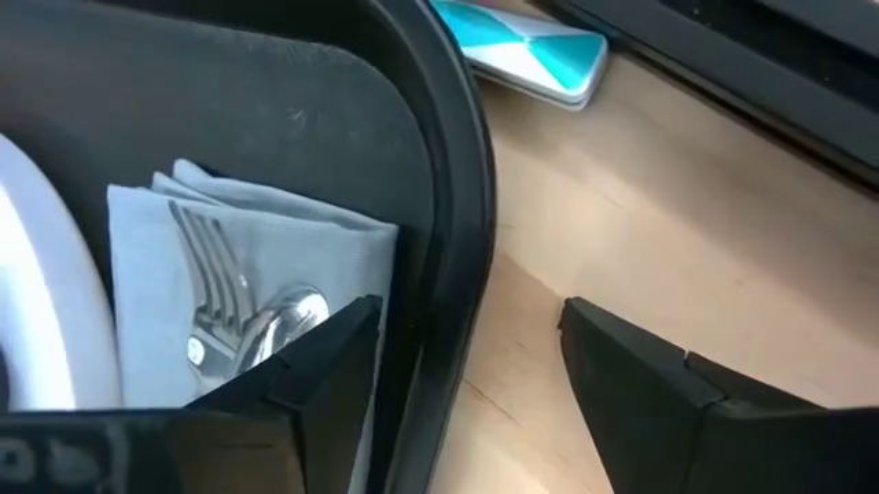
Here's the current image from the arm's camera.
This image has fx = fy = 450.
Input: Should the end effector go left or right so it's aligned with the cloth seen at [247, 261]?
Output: Left, I think.
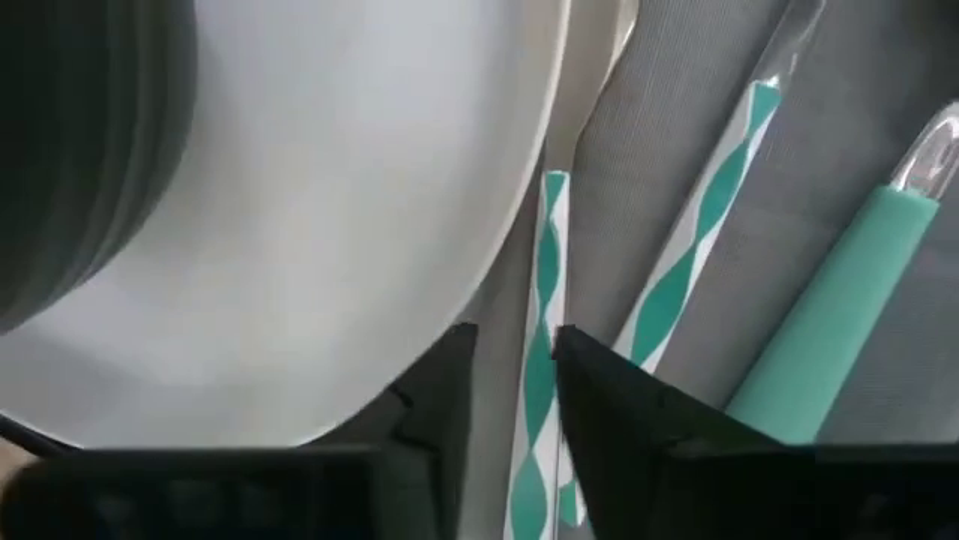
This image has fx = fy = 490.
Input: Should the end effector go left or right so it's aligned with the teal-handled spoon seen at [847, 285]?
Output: Right, I think.
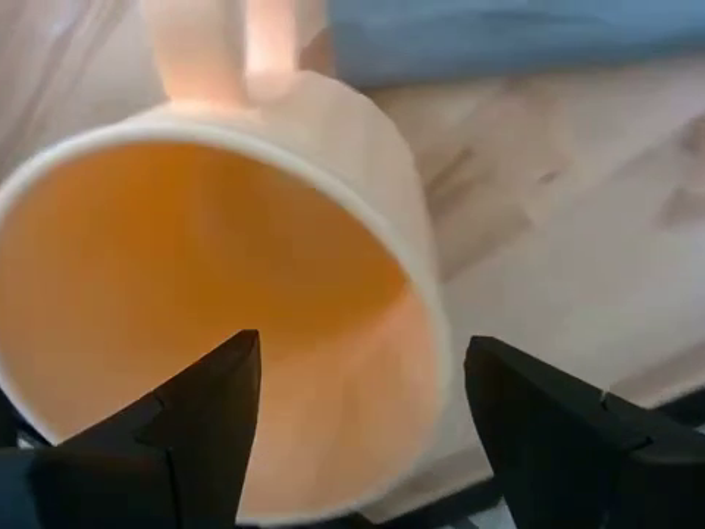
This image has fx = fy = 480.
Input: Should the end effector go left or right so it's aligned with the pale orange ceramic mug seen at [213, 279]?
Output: Left, I think.
